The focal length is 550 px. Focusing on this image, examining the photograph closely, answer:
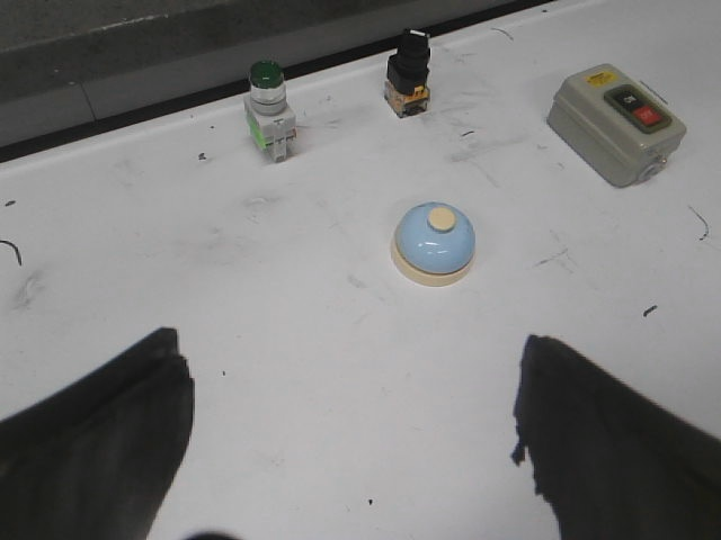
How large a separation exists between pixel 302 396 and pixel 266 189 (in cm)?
17.5

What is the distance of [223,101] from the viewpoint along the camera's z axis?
500mm

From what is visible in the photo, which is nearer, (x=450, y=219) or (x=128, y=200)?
(x=450, y=219)

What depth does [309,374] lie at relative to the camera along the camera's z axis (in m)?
0.36

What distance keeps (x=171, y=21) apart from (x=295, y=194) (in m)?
0.16

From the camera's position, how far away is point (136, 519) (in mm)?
87

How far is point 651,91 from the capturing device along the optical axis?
21.82 inches

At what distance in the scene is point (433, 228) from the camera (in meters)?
0.39

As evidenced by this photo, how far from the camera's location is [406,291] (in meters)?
0.40

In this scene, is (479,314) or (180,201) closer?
(479,314)

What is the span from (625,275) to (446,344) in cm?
15.6

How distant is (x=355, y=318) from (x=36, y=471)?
32.3cm

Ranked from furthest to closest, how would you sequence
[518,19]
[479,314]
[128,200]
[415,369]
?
1. [518,19]
2. [128,200]
3. [479,314]
4. [415,369]

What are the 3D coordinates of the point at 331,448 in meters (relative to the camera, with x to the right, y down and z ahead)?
(-0.018, 0.123, 0.335)

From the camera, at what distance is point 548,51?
58.0 centimetres

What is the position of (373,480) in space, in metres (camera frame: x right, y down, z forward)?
(0.007, 0.139, 0.326)

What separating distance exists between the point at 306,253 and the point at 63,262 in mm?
171

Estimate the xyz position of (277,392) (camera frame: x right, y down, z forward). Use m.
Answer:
(-0.053, 0.094, 0.352)

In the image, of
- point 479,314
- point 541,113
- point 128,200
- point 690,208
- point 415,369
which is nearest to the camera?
point 415,369

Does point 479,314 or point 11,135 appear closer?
point 479,314

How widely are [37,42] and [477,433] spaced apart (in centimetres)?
39.2

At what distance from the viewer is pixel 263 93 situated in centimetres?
40.7

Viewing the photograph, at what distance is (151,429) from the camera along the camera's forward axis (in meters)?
0.09
